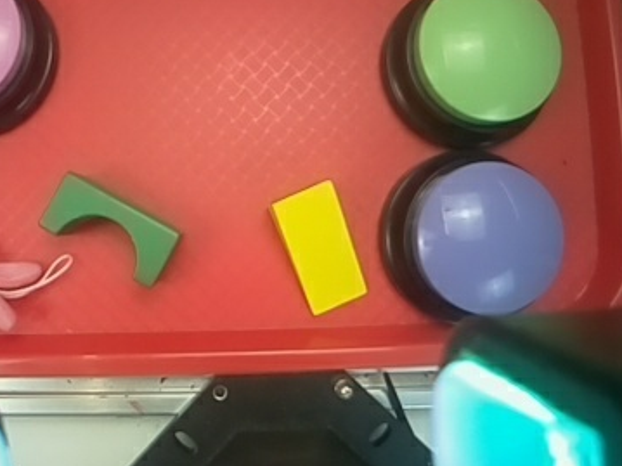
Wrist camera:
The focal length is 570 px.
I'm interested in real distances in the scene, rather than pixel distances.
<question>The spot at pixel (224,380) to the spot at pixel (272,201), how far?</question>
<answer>approx. 8.4 cm</answer>
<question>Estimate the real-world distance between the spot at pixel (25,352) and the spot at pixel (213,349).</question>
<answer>approx. 8.5 cm</answer>
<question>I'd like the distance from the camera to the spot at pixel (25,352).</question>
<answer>approx. 24.2 cm</answer>
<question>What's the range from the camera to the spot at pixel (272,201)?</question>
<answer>approx. 26.8 cm</answer>
